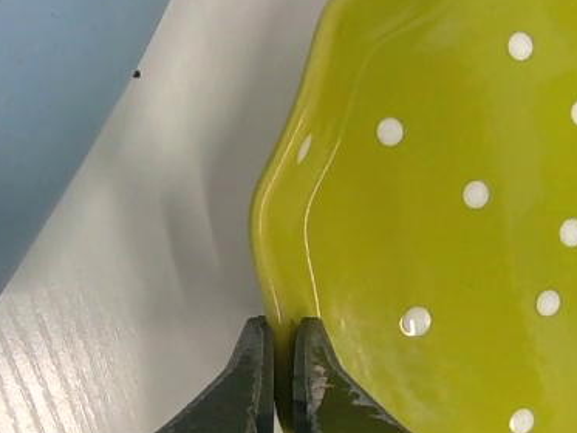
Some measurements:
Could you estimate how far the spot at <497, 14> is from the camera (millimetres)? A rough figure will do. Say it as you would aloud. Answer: one hundred fifty-eight millimetres
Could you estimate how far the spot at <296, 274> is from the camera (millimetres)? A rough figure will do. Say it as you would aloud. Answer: one hundred forty-five millimetres
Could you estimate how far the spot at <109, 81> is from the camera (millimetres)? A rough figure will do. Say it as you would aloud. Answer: one hundred twelve millimetres
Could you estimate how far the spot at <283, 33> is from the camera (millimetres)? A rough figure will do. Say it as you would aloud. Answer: one hundred fifty-two millimetres
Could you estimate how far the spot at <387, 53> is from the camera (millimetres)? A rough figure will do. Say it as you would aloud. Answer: one hundred fifty-three millimetres
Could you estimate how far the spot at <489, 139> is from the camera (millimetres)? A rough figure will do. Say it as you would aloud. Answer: one hundred fifty-eight millimetres
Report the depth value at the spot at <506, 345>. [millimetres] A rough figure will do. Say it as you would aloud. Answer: one hundred fifty-nine millimetres
